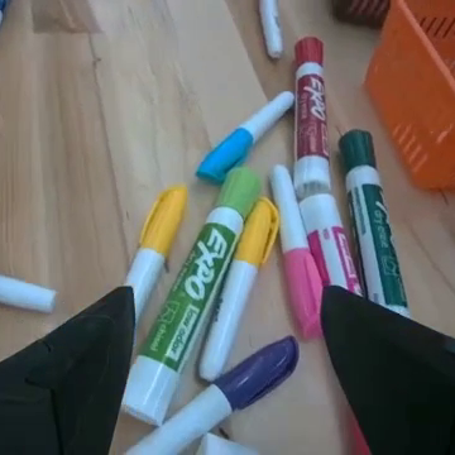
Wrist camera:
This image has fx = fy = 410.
In the camera image, is it false that the blue marker at column 228, row 157 isn't on the green marker at column 154, row 374's left? -> no
To drag the green marker at column 154, row 374 away from the blue marker at column 228, row 157, should I pull it leftward in the picture? -> yes
